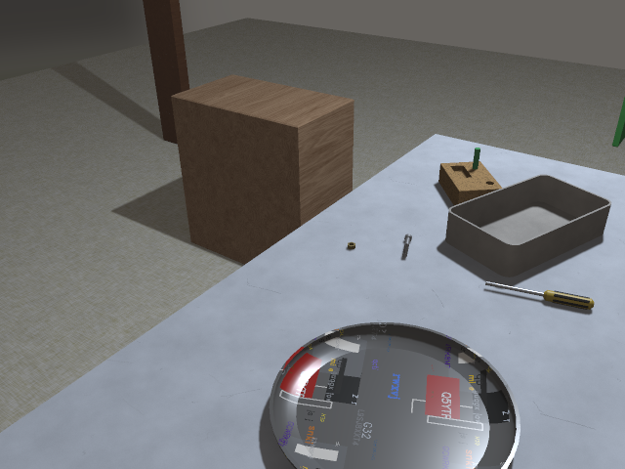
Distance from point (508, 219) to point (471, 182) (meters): 0.076
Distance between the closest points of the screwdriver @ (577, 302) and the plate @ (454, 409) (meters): 0.120
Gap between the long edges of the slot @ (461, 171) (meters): 0.020
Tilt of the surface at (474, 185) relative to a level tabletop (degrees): 1
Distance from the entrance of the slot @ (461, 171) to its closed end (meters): 0.008
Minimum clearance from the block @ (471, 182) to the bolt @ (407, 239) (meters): 0.108
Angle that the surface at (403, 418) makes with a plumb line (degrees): 90
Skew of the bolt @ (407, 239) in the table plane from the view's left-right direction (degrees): 76
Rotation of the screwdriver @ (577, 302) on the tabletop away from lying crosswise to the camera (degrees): 22
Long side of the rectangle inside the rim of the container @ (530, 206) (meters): 0.184
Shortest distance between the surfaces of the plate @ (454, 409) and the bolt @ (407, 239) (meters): 0.148
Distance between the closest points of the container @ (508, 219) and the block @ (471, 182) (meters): 0.015
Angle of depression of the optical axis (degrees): 31
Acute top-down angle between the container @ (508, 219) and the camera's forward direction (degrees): 57
